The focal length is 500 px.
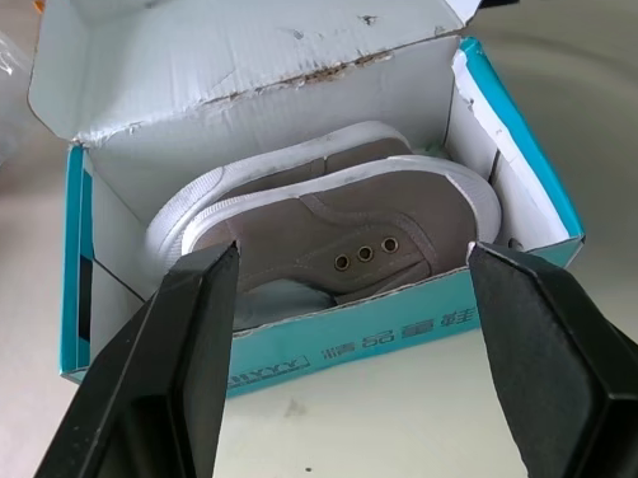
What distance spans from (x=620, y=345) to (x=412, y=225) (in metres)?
0.166

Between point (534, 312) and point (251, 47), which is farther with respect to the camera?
point (251, 47)

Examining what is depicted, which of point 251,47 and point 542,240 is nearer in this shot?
point 542,240

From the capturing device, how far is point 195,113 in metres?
0.249

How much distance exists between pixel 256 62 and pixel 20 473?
254 mm

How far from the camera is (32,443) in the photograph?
0.897 ft

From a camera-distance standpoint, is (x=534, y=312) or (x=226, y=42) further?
(x=226, y=42)

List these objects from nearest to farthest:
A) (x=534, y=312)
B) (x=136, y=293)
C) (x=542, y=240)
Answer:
1. (x=534, y=312)
2. (x=542, y=240)
3. (x=136, y=293)

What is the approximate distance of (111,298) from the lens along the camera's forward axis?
231 millimetres

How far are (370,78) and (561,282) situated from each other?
201 millimetres

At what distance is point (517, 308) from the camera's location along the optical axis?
0.266 feet

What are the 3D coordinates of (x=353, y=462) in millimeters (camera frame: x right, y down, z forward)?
(16, 100, 224)

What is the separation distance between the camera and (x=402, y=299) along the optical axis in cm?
19.4

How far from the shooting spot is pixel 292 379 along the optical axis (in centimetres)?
24.9

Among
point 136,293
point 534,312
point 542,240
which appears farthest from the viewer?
point 136,293

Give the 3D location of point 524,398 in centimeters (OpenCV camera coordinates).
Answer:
(3.3, 2.6, 8.0)

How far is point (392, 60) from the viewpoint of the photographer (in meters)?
0.251

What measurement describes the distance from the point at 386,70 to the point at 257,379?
6.57 inches

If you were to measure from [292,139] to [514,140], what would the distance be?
11.4 centimetres

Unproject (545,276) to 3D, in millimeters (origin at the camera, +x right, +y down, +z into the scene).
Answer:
(35, 6, 77)

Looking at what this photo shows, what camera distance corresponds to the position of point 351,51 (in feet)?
0.823

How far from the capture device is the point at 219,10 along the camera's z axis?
0.969ft

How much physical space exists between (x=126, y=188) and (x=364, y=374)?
161mm
